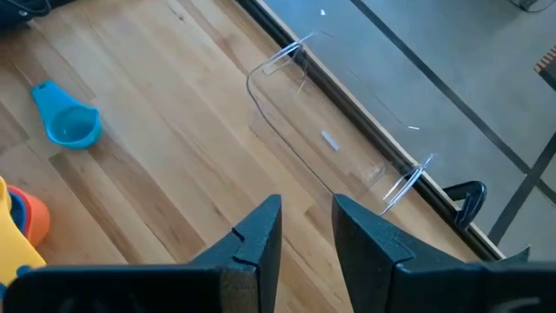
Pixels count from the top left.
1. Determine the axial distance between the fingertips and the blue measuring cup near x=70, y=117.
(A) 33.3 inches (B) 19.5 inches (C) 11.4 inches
C
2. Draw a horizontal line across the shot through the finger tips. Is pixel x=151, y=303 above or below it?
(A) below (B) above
A
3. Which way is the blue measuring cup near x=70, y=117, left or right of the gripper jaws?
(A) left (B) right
A
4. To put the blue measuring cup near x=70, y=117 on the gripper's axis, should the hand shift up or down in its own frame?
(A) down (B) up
A
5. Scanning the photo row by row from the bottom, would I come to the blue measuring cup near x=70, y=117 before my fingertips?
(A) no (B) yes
A
